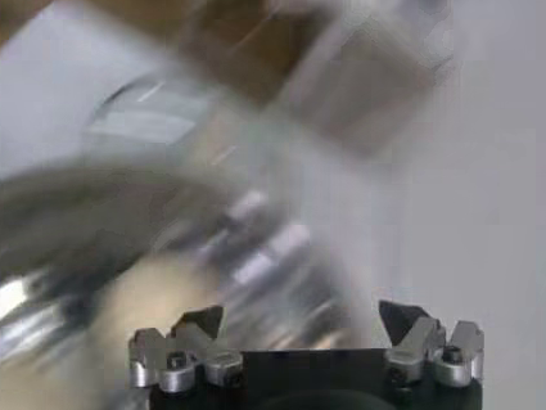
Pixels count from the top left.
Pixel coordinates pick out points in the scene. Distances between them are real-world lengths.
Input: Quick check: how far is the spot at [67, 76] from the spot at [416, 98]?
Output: approx 23.9 inches
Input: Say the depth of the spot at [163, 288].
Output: Looks like 12.5 inches.
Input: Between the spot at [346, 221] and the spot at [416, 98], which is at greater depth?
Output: My answer is the spot at [416, 98].
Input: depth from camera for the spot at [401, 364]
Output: Around 5.9 inches.
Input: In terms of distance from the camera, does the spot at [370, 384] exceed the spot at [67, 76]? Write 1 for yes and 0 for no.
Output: 0
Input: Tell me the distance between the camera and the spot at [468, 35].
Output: Roughly 29.7 inches from the viewpoint.
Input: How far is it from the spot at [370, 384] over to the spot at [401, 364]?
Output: It comes to 0.5 inches.
